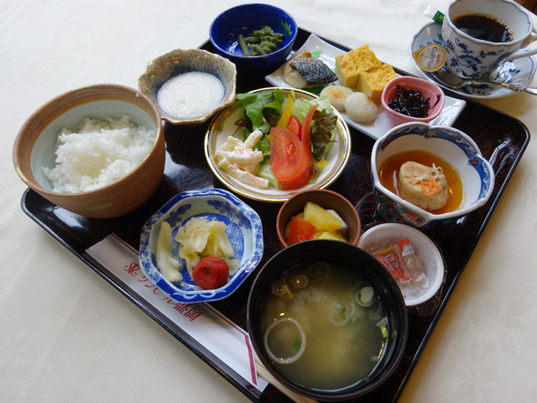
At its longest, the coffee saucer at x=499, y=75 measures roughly 142 millimetres.
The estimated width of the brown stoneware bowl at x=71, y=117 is 129 millimetres.
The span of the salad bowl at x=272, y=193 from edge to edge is 141 millimetres.
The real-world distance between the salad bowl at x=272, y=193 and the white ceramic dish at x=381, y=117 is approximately 153 millimetres.
